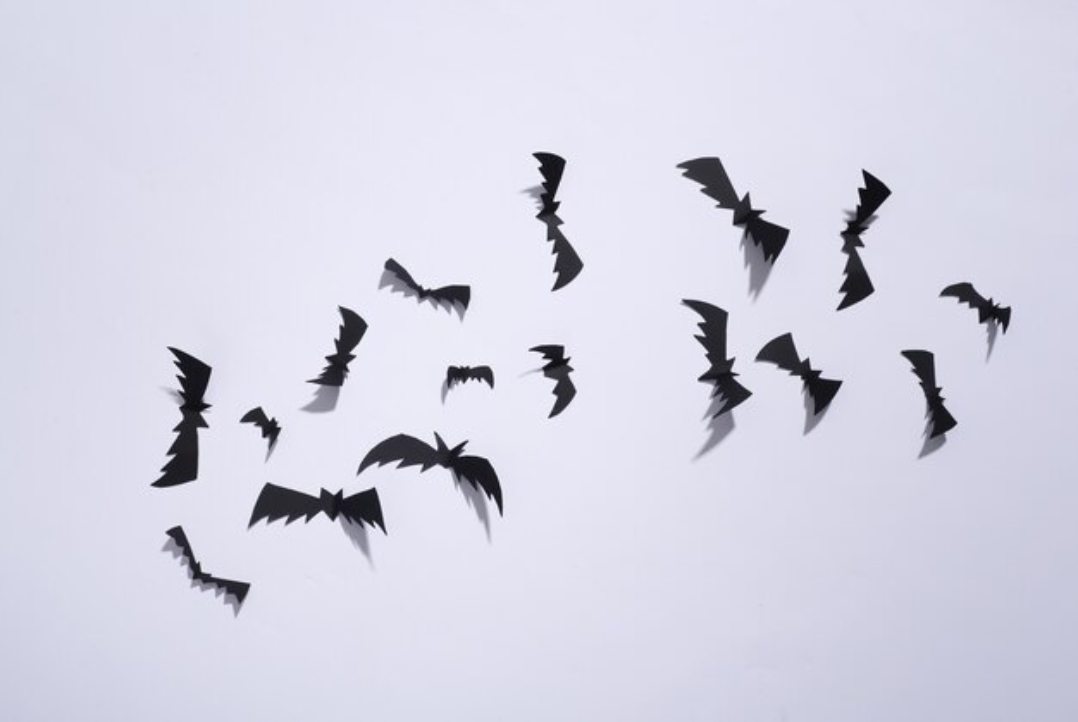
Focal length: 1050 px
**How far does the black paper bat at pixel (436, 459) lie from the point of view of this shot?**
I'd estimate 786mm.

**Under 400mm from the camera, the spot at (856, 83)?**
No

**Give me the direct distance from the black paper bat at pixel (436, 459) to the spot at (997, 567).**
455mm

**In this image, is the spot at (997, 567) over 630mm away from the camera?**
Yes

**Estimate the real-world distance between the spot at (856, 83) and the spot at (30, 610).**
747mm

**camera to the spot at (984, 143) distance pls**
847mm from the camera.

